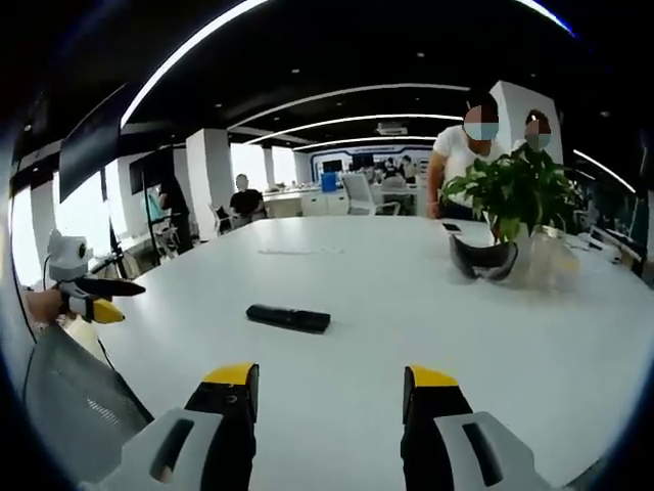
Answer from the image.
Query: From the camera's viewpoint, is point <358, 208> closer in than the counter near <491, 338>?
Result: No
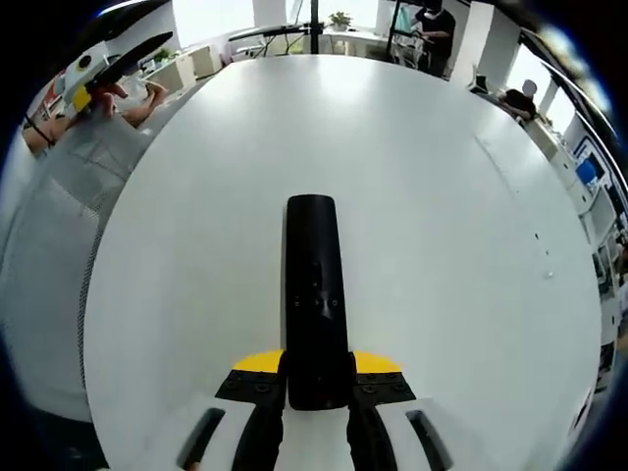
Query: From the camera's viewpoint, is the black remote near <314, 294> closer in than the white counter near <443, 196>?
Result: Yes
